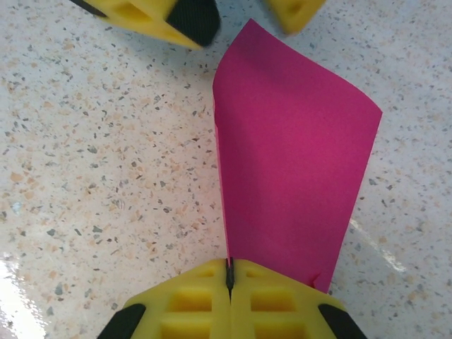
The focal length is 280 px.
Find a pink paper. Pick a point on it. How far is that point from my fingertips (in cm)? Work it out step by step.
Where the fingertips would meet: pixel (231, 275), depth ≈ 9.3 cm
Pink paper: pixel (297, 127), depth ≈ 14.8 cm
Forward = object depth - fingertip depth = 14.8 - 9.3 = 5.5 cm
Right of the fingertips ≈ 3.6 cm
Down from the fingertips ≈ -5.9 cm
Straight-line distance = sqrt(forward^2 + right^2 + down^2) = sqrt(5.5^2 + 3.6^2 + (-5.9)^2) = 8.8 cm
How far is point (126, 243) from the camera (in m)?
0.116
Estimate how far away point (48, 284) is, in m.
0.106
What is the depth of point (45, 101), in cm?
13.5
